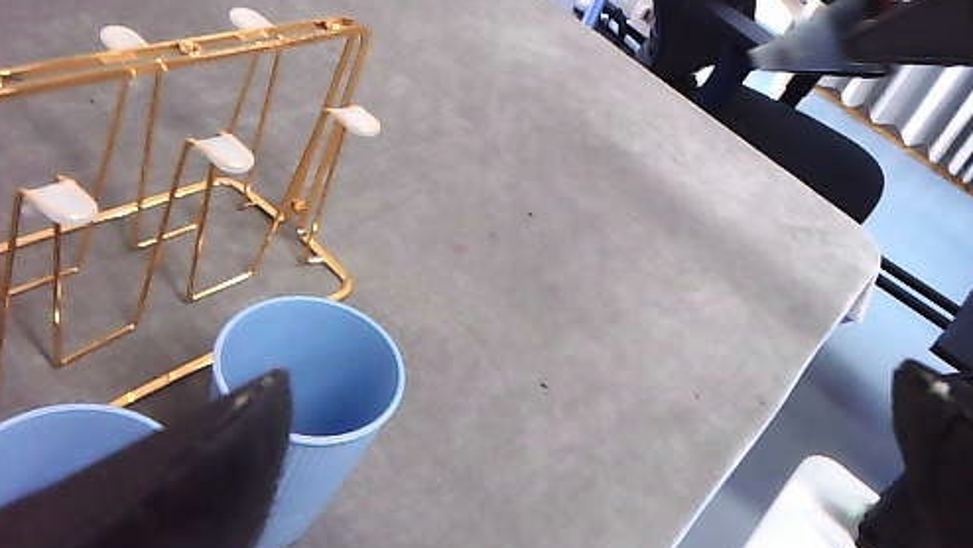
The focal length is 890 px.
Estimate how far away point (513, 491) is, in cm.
52.6
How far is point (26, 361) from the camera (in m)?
0.462
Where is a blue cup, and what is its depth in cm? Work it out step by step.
Location: (339, 361)
Endpoints: (287, 297), (338, 487)
Size in the image = sqrt((338 - 287)**2 + (487 - 297)**2) = 197 px
Physical size ~ 9.2 cm
Distance = focal length * physical size / size in the image = 890 * 9.2 / 197 = 41.6 cm
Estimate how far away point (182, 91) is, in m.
0.680
